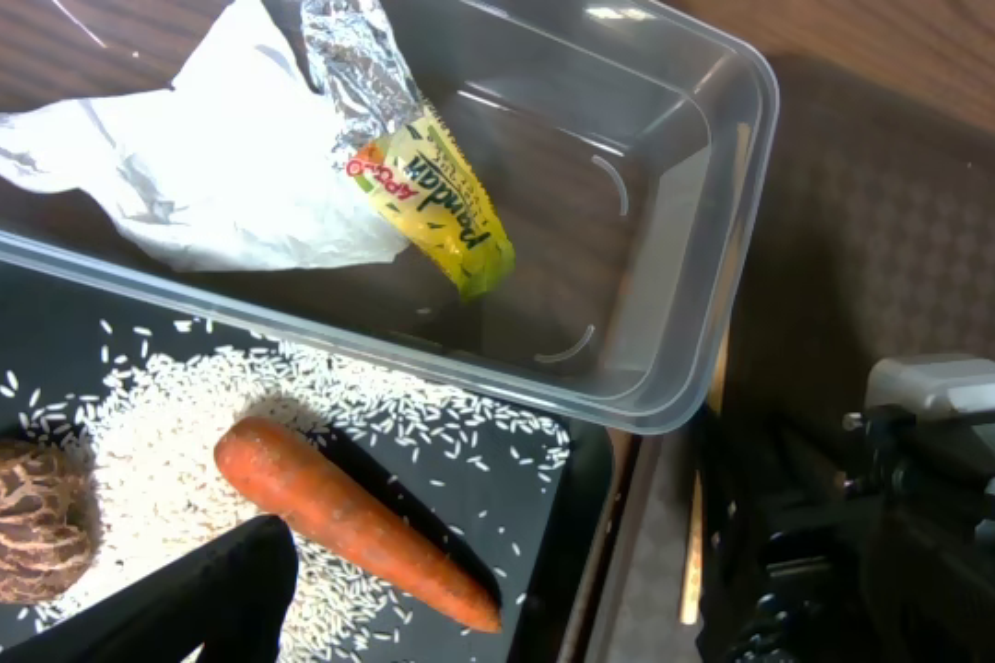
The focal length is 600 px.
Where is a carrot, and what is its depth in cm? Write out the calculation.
Location: (293, 485)
Edge pixels: (224, 436), (497, 618)
Apparent size = √((497 - 224)² + (618 - 436)²) = 328 px
True size ≈ 13.1 cm
Distance from the camera = focal length × true size / apparent size = 600 × 13.1 / 328 = 24.0 cm
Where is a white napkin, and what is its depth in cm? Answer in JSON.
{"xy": [196, 157], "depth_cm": 23.2}
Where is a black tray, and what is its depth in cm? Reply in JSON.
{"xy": [45, 332], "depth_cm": 22.9}
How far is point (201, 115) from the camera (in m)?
0.233
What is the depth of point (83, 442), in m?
0.229
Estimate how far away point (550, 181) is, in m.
0.279
